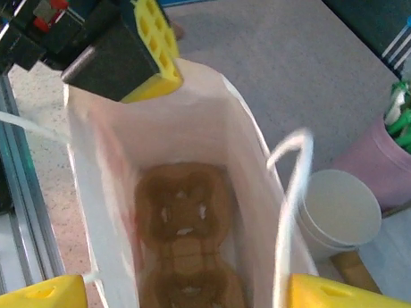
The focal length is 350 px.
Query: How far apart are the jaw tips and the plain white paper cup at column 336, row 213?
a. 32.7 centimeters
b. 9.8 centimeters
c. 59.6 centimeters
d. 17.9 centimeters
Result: a.
